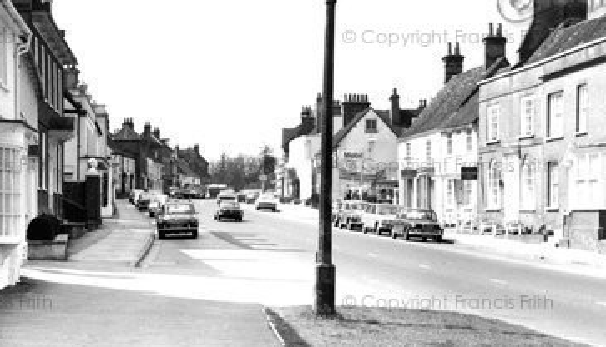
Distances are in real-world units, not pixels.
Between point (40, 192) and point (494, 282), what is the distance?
16.9 meters

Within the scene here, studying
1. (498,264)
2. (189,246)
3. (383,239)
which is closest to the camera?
(498,264)

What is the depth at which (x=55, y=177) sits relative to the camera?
133 feet

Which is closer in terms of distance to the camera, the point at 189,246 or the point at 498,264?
the point at 498,264

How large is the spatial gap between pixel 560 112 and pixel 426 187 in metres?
21.5

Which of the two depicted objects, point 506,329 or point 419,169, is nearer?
point 506,329

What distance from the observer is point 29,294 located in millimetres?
18027

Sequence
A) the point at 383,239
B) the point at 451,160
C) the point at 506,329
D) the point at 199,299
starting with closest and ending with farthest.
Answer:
the point at 506,329, the point at 199,299, the point at 383,239, the point at 451,160

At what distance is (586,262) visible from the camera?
108 feet

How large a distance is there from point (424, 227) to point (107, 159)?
32.5 m

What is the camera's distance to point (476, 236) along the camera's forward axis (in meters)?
48.0

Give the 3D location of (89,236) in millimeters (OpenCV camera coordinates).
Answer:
(-8712, 2560, 40093)

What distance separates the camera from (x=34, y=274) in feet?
74.9

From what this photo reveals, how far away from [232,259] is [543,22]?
25179mm

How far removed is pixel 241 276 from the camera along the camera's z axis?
24.4m

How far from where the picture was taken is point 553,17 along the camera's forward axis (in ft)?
161

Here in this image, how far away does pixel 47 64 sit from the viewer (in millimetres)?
39220

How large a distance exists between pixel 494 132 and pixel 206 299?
34.2 meters

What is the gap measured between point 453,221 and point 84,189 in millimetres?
21581

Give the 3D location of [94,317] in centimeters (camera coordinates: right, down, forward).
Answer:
(-312, 217, 1473)

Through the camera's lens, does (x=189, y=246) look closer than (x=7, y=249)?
No

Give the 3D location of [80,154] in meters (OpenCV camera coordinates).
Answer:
(-12.73, -1.10, 56.33)

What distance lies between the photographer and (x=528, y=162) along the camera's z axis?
45.6 m
